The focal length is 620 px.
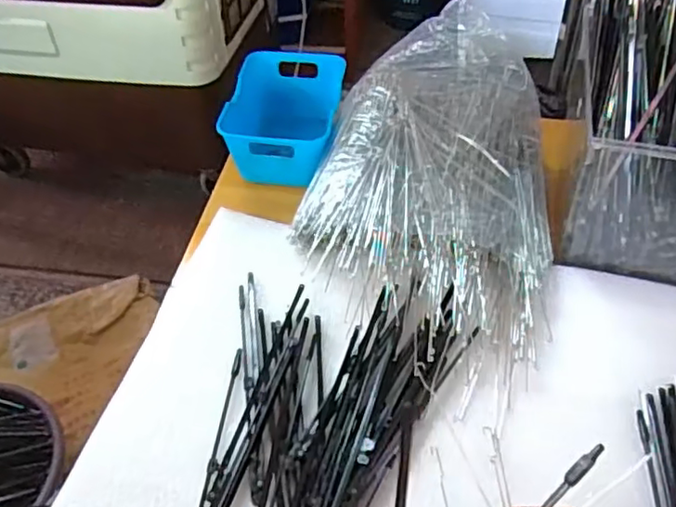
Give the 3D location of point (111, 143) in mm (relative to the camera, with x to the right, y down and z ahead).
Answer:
(-479, -233, 1288)

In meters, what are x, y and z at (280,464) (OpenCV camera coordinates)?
(-0.037, 0.136, 0.397)

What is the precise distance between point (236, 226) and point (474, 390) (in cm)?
24.5

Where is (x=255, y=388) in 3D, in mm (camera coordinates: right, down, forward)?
(-59, 96, 438)

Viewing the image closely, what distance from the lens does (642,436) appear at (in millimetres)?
416

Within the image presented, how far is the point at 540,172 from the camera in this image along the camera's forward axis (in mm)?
565

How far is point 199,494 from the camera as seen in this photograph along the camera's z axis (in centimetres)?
38.5

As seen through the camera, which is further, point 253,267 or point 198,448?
point 253,267

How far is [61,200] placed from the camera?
1236 mm

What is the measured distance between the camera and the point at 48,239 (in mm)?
1197

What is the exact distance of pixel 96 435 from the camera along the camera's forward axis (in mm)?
402

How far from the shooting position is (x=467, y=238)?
481mm

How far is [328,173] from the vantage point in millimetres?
532

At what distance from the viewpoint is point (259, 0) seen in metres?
1.14

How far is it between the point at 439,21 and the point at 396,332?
30.9cm

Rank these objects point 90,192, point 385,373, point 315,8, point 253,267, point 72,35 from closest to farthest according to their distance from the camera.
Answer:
point 385,373 < point 253,267 < point 72,35 < point 90,192 < point 315,8

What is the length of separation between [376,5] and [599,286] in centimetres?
115.4

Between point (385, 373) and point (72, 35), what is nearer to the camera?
point (385, 373)

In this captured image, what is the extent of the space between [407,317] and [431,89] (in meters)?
0.26

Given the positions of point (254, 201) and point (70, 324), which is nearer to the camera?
point (254, 201)

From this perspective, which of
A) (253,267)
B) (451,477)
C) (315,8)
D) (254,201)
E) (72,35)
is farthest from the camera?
(315,8)

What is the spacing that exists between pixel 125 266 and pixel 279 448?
900 millimetres

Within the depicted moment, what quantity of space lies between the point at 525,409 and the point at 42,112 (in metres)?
1.17
